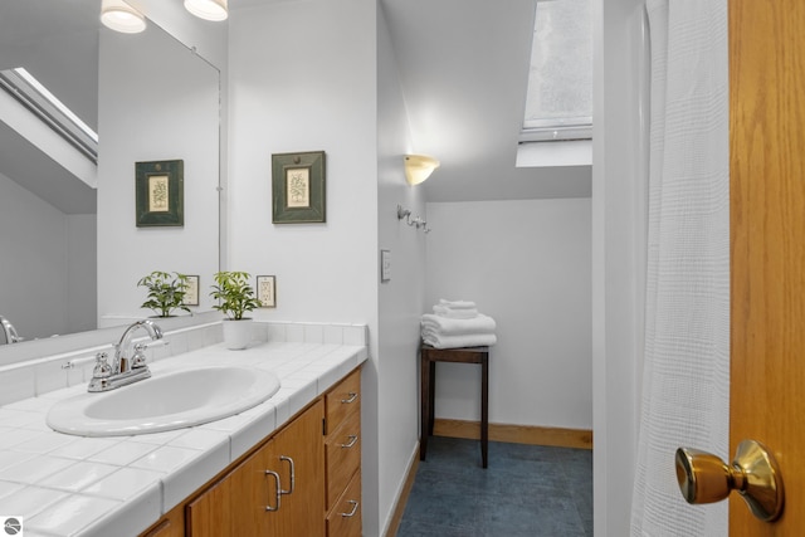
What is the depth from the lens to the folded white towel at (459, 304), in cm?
258.0
